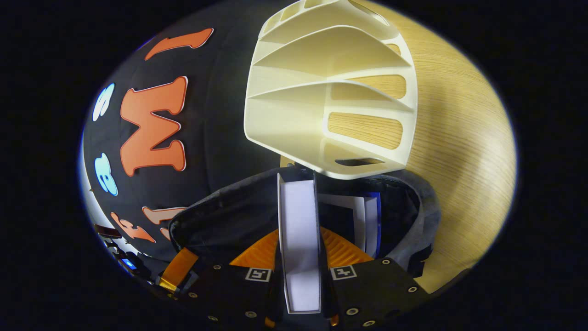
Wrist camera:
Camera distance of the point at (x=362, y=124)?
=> 9.6 in
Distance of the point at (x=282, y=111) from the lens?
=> 12.4 in
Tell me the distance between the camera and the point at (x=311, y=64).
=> 9.9 in
